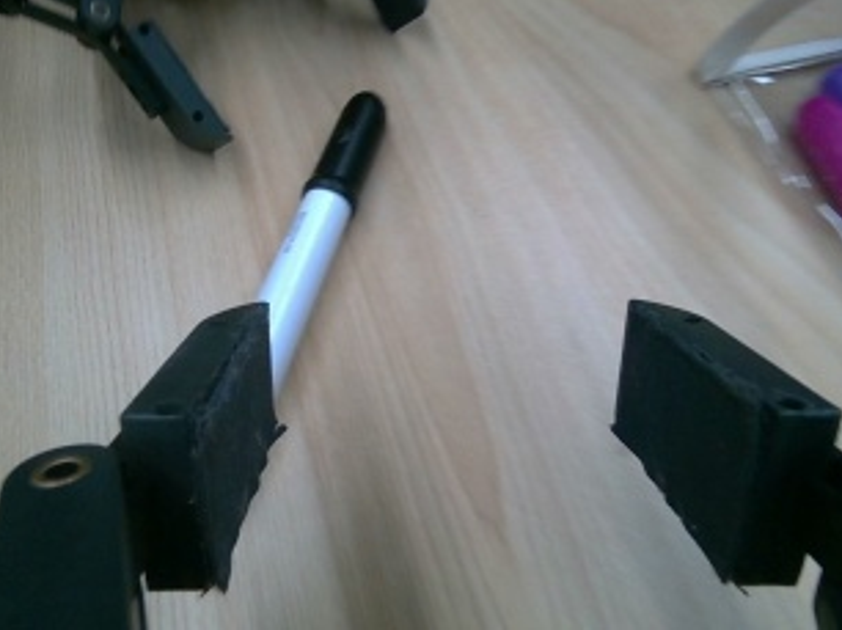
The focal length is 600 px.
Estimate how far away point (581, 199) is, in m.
0.195
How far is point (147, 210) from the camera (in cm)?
18.7
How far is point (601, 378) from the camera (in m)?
0.163
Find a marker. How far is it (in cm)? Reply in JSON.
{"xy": [287, 292], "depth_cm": 15.6}
